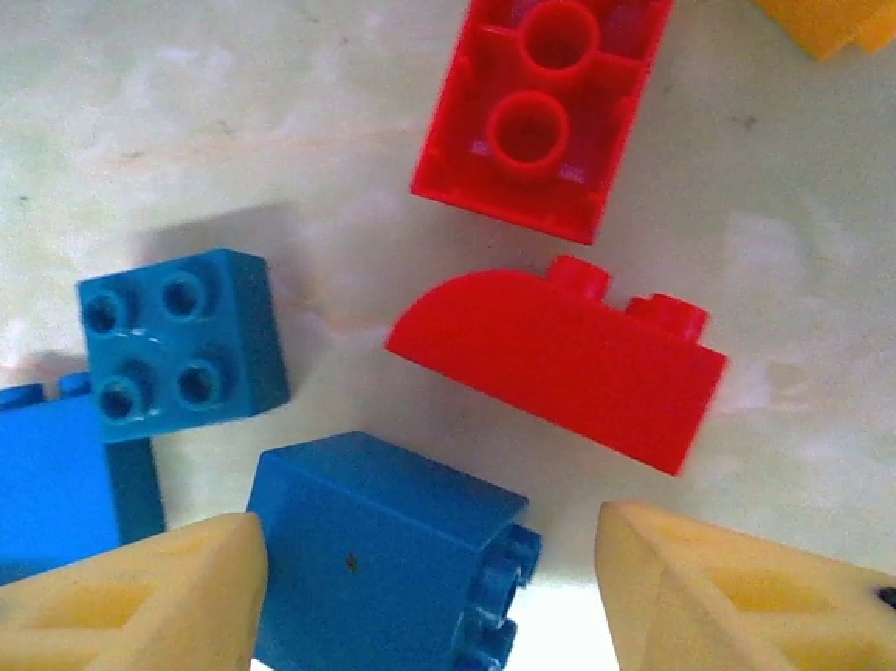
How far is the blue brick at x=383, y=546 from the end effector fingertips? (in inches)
Approximately 0.4 inches.
